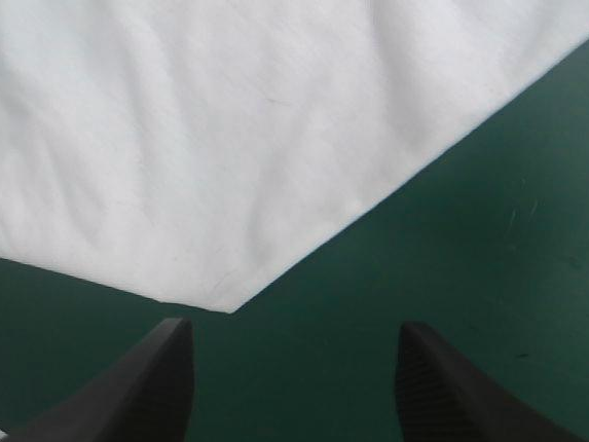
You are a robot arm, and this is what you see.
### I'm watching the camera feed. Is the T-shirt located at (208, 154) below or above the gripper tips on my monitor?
Above

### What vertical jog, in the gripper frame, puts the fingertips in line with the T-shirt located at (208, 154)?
24 millimeters up

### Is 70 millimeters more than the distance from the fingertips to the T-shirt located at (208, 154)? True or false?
False

